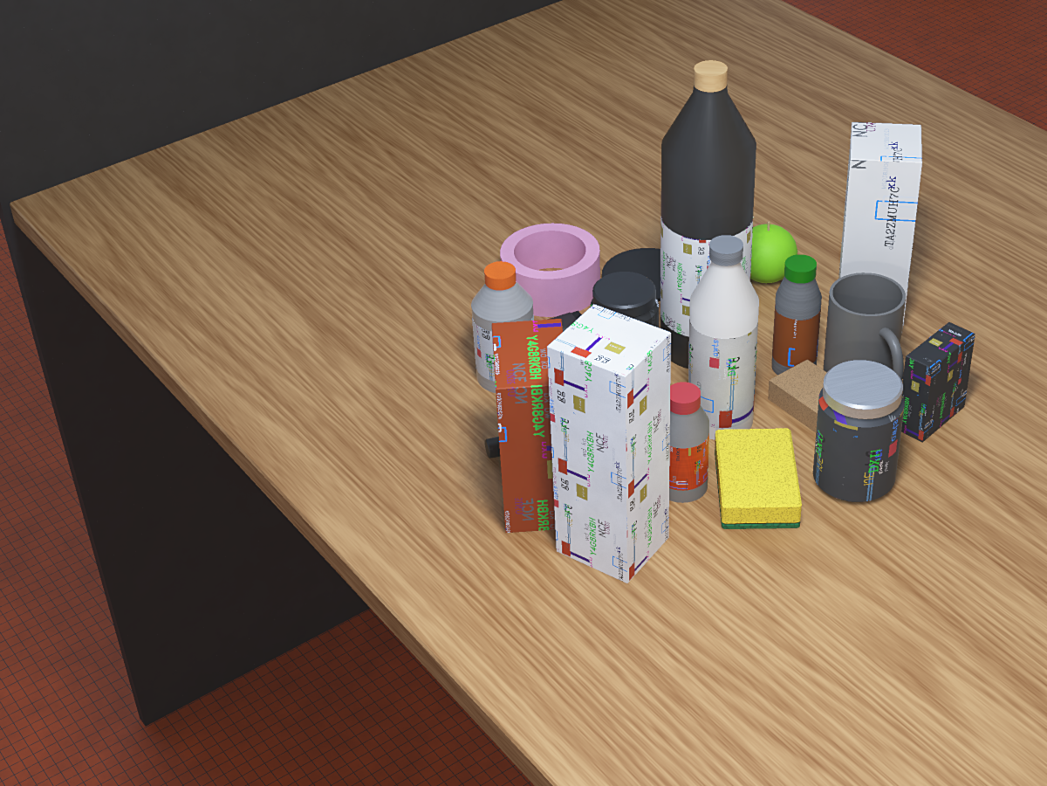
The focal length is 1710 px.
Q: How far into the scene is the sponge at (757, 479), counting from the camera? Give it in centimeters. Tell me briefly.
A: Approximately 153 centimeters.
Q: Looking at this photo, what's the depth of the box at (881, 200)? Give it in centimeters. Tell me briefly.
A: Roughly 164 centimeters.
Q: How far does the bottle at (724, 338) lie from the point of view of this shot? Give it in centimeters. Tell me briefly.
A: 154 centimeters from the camera.
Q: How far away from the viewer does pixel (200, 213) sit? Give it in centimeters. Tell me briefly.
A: Looks like 197 centimeters.
